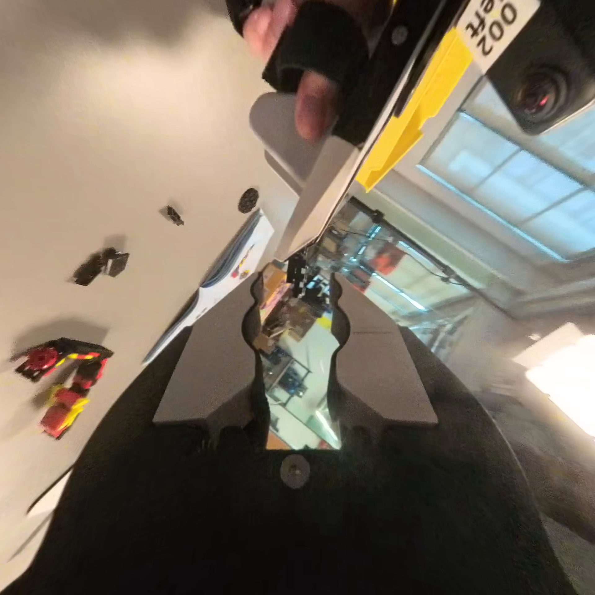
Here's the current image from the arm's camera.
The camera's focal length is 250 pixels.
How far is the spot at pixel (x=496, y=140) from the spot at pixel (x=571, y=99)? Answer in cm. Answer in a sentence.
The Euclidean distance from the spot at pixel (x=496, y=140) to the spot at pixel (x=571, y=99) measures 328.6 cm.
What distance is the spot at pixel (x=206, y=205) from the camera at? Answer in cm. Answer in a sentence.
Looking through the camera, the spot at pixel (x=206, y=205) is about 24.3 cm away.
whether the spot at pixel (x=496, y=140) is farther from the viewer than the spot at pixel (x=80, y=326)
yes
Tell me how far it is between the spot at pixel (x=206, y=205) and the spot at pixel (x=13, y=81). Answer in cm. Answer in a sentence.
The distance from the spot at pixel (x=206, y=205) to the spot at pixel (x=13, y=81) is 14.7 cm.
